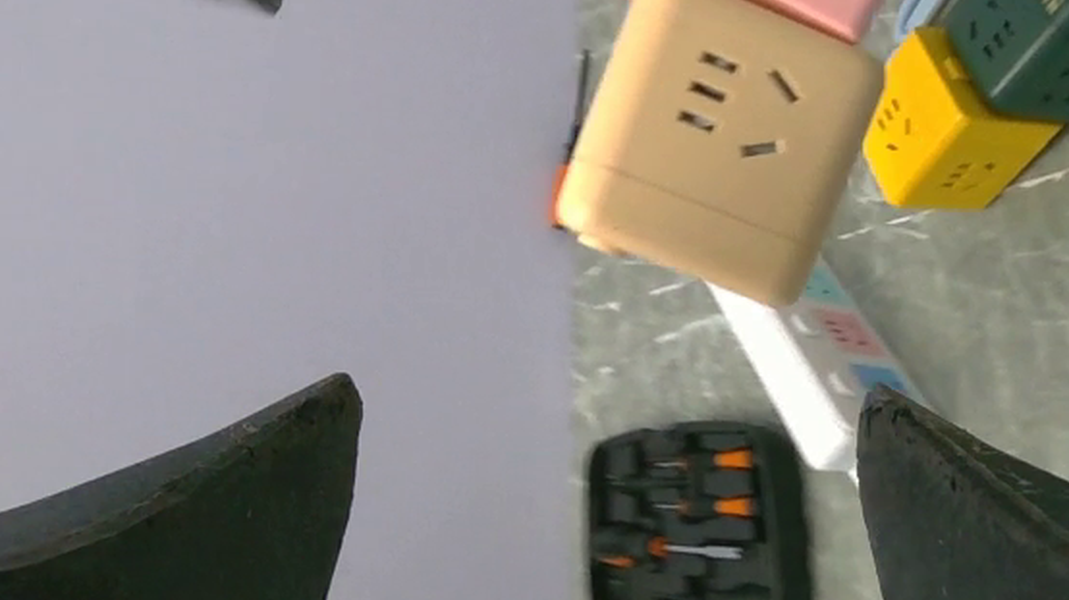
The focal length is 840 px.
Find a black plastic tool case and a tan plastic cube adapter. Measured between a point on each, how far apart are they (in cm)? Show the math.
Black plastic tool case: pixel (697, 537), depth ~ 56.5 cm
Tan plastic cube adapter: pixel (732, 95), depth ~ 17.2 cm
Difference in the image plane ~ 20.3 cm
Depth difference = 56.5 - 17.2 = 39.3 cm
Straight-line distance = sqrt(difference in the image plane**2 + depth difference**2) = sqrt(20.3**2 + 39.3**2) = 44.2 cm
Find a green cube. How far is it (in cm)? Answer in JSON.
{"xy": [1056, 22], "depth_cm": 31.6}
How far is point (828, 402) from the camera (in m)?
0.388
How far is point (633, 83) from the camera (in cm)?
17.1
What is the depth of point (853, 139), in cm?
17.8
